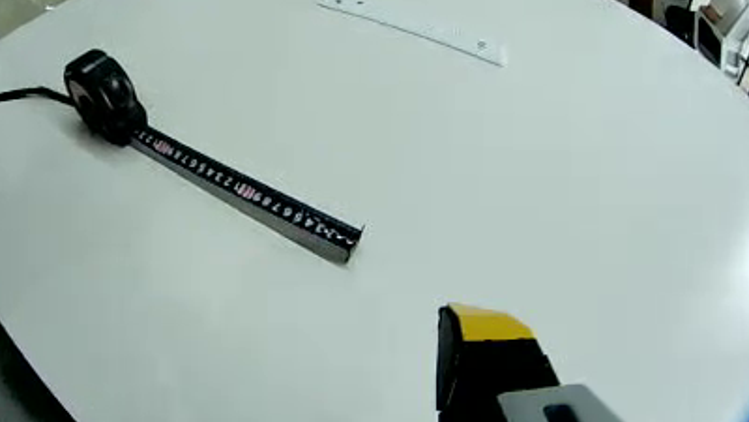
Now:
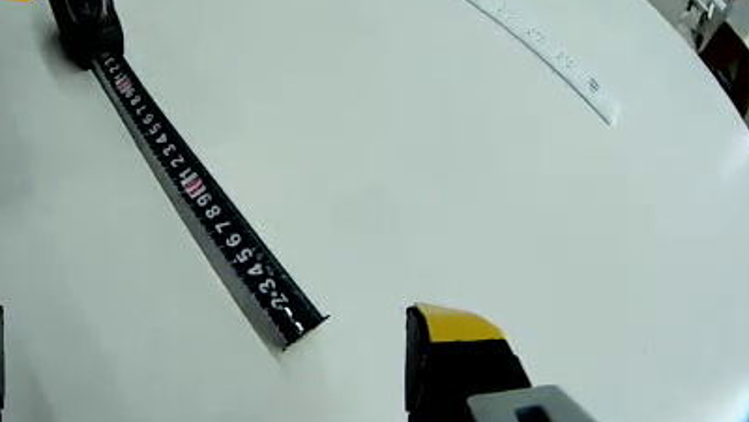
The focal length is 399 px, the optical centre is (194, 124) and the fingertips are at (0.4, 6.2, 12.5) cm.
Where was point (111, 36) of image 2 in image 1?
[138, 116]
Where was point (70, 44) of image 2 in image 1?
[107, 129]
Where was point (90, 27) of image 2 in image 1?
[124, 112]
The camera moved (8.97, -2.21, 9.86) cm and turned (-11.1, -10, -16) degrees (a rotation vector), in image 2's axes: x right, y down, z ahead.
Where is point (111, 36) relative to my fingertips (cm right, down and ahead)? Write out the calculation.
Same point in image 1: (138, 116)
Lens distortion: small
Corrected for the turn = (138, 116) rotated by (11.1, 10, 16) degrees = (222, 33)
Disparity in x = 222 − 111 = 111 px
Pixels from centre = 222 − 194 = 28 px
Depth = (focal length × move right − pixels from centre × move ahead) / disparity = (399 × 8.97 − 28 × 9.86) / 111 = (3579.03 − 276.08) / 111 = 3302.95 / 111 = 29.8 cm
Right of the camera ≈ -6.4 cm
Down from the camera ≈ -6.8 cm
From the fingertips = (right, down, depth) − fingertips = (-6.4, -6.8, 29.8) − (0.4, 6.2, 12.5) = (-6.8, -13.0, 17.3) cm
Between the fingers? no
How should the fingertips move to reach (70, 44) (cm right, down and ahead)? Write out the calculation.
Same point in image 1: (107, 129)
Lens distortion: small
Corrected for the turn = (107, 129) rotated by (11.1, 10, 16) degrees = (189, 38)
Disparity in x = 189 − 70 = 119 px
Pixels from centre = 189 − 194 = -5 px
Depth = (focal length × move right − pixels from centre × move ahead) / disparity = (399 × 8.97 − (-5) × 9.86) / 119 = (3579.03 − (-49.3)) / 119 = 3628.33 / 119 = 30.5 cm
Right of the camera ≈ -9.9 cm
Down from the camera ≈ -6.5 cm
From the fingertips = (right, down, depth) − fingertips = (-9.9, -6.5, 30.5) − (0.4, 6.2, 12.5) = (-10.3, -12.7, 18.0) cm
Between the fingers? no
